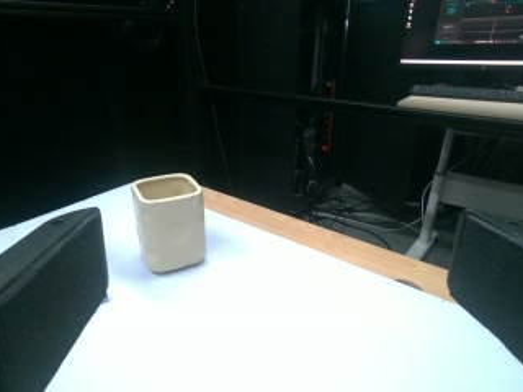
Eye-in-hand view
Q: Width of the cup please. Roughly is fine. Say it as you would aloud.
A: three inches
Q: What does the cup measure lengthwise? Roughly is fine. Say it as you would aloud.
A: five inches
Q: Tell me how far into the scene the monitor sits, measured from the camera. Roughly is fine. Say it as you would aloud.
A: fifty-two inches
